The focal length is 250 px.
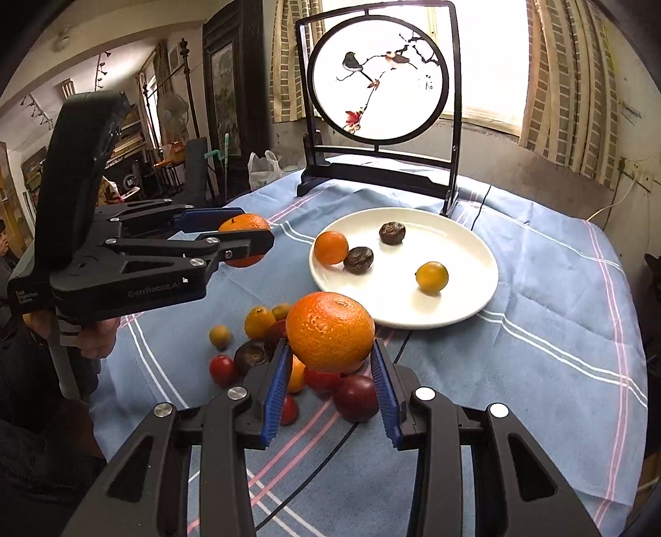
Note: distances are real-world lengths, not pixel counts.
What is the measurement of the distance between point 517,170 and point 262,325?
1.15 meters

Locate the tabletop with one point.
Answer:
(557, 351)

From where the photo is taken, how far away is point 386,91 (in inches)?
15.36

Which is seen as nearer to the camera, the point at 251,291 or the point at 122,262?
the point at 122,262

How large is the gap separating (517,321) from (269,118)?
178.4 centimetres

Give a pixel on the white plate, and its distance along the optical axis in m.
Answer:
[474,298], 0.270 m

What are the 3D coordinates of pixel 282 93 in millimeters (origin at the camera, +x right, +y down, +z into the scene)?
(-250, -952, 1015)

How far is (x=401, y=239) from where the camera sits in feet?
1.25

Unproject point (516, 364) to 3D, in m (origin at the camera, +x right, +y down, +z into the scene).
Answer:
(0.203, 0.091, 0.215)

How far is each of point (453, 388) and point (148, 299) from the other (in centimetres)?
25.1

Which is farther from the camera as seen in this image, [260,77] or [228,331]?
[260,77]

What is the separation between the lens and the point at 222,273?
37.4 cm

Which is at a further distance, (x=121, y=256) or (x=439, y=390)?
(x=439, y=390)

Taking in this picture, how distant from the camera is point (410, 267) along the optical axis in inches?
13.56

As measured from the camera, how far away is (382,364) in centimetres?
9.7

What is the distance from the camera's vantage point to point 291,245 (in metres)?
0.42

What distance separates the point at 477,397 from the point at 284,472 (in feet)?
0.62

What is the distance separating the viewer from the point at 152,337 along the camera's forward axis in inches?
11.10

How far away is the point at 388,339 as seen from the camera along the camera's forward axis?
0.26 meters
